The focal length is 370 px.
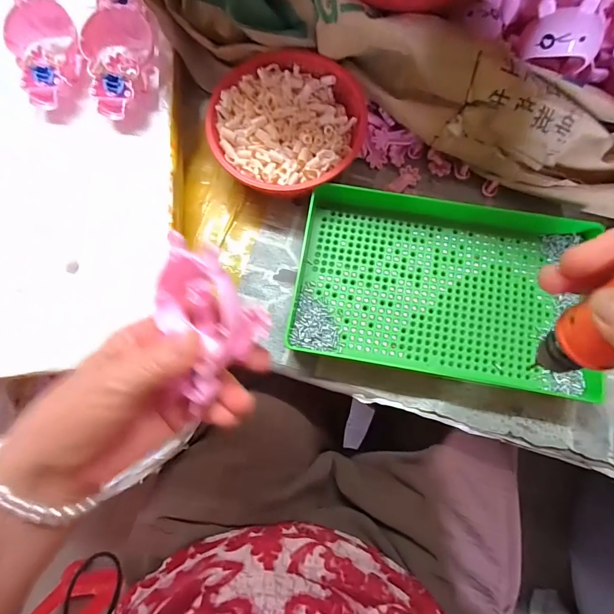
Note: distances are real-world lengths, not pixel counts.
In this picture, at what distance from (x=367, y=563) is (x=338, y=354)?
0.611 ft

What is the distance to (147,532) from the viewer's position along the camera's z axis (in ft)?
1.198

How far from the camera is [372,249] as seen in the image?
331 millimetres

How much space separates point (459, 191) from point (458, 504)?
0.969 ft

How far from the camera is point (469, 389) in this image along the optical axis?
1.023 ft

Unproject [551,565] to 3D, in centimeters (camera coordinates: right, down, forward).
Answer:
(52.4, 55.4, 78.8)

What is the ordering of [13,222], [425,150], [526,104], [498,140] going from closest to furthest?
[526,104] < [498,140] < [425,150] < [13,222]

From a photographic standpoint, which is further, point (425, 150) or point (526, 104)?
point (425, 150)

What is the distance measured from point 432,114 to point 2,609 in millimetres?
461

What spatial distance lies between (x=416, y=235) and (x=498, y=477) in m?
0.239

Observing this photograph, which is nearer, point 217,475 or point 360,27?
point 360,27

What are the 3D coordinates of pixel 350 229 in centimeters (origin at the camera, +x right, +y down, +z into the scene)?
(4.0, -7.1, 33.7)

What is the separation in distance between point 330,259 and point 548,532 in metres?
0.875

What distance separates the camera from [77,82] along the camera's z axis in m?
0.348

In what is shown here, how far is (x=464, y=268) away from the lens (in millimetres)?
325

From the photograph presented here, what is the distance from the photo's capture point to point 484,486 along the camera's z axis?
342mm

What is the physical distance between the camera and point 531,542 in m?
0.830

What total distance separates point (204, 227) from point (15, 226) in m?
0.248

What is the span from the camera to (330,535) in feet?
1.093

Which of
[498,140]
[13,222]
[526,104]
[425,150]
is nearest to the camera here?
[526,104]

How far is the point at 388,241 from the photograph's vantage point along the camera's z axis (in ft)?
1.092

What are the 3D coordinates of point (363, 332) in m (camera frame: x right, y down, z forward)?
(0.049, 0.022, 0.315)

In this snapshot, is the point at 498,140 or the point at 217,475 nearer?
the point at 498,140
